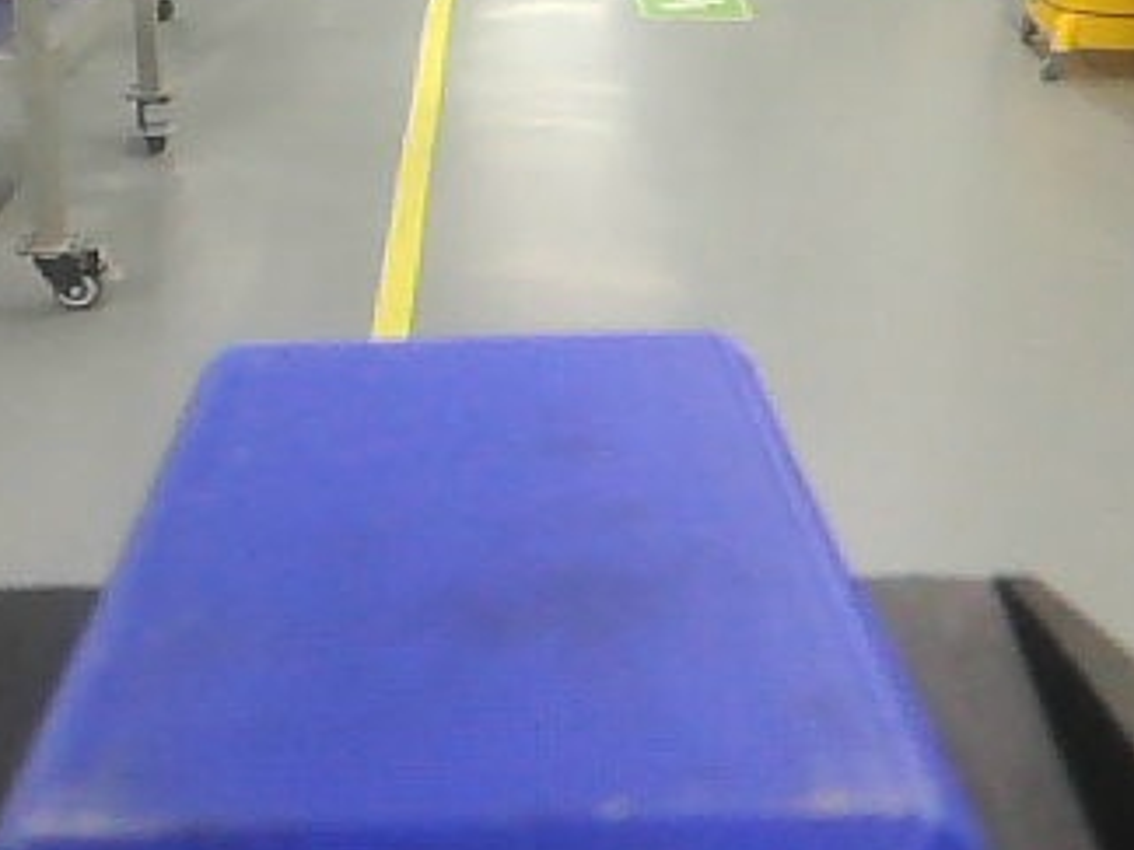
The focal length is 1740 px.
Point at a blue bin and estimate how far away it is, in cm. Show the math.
Pixel: (491, 774)
Edge pixels: (40, 729), (929, 729)
Apparent span = 929 - 40 = 889 px
Actual span ~ 3.9 cm
Depth = focal length * actual span / apparent span = 1740 * 3.9 / 889 = 7.6 cm
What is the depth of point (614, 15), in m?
3.979
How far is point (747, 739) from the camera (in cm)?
7.5
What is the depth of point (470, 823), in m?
0.071
